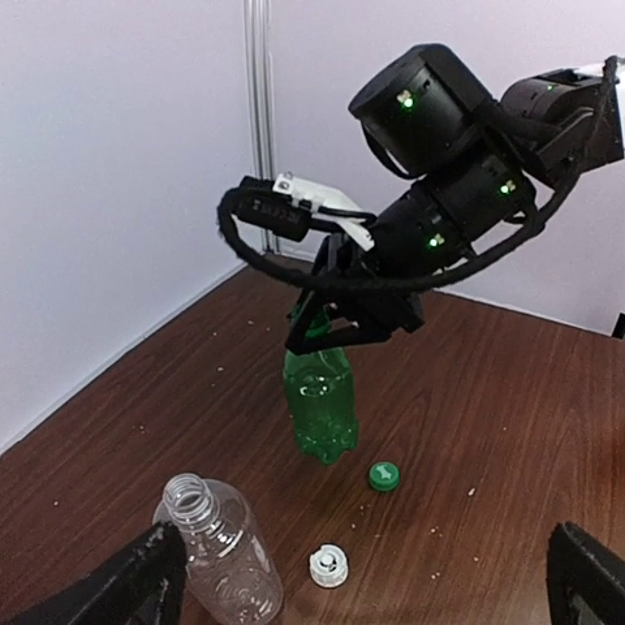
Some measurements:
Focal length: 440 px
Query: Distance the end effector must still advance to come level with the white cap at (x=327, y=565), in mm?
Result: 154 millimeters
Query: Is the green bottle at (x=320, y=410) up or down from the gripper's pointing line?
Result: Down
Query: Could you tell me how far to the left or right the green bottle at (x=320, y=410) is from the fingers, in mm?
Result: 38 millimeters left
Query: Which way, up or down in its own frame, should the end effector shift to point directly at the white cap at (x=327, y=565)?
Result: Down
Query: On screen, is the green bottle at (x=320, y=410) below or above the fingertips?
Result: Above
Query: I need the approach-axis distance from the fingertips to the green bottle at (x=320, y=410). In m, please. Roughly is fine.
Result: 0.24 meters
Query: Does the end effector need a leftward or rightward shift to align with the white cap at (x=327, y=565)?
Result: Left
